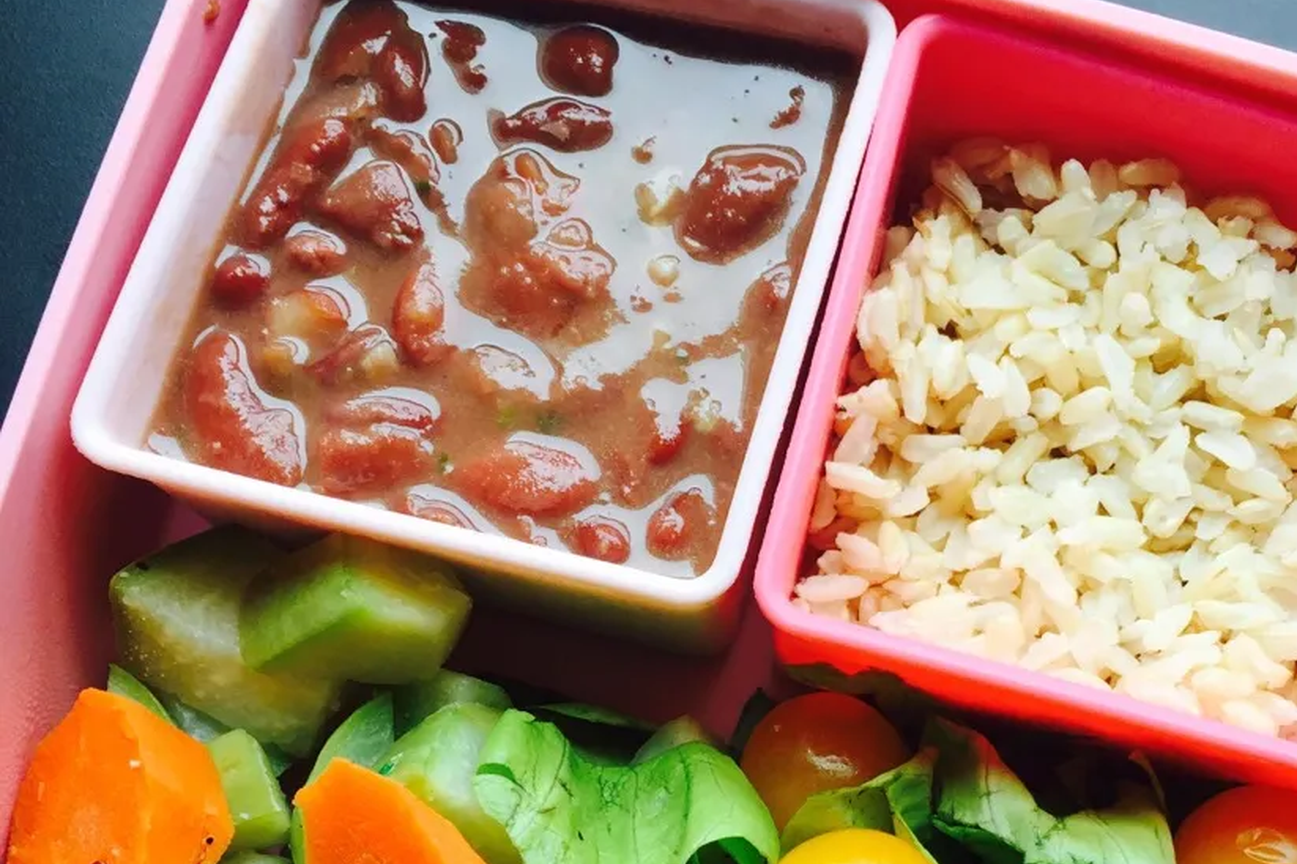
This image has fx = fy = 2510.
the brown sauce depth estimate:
29.5 cm
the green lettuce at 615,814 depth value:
29.8 cm
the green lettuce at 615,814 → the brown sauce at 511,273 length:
6.5 cm
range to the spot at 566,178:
29.9 cm
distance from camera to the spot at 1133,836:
29.2 cm
